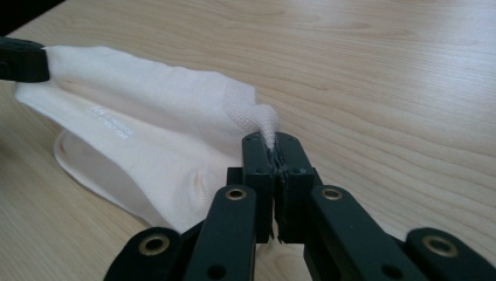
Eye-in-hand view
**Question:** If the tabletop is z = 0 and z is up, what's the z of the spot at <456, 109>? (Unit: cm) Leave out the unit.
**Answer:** 0.0

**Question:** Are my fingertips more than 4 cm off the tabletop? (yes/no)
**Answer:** Yes

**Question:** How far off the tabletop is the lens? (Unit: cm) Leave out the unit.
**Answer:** 14.9

